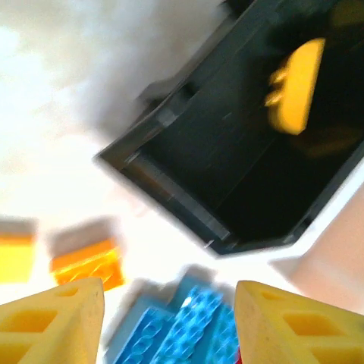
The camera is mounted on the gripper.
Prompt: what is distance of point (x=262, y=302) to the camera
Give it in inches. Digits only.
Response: 2.9

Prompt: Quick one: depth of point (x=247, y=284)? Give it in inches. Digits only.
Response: 3.4

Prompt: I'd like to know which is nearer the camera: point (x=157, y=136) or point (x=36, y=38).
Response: point (x=36, y=38)

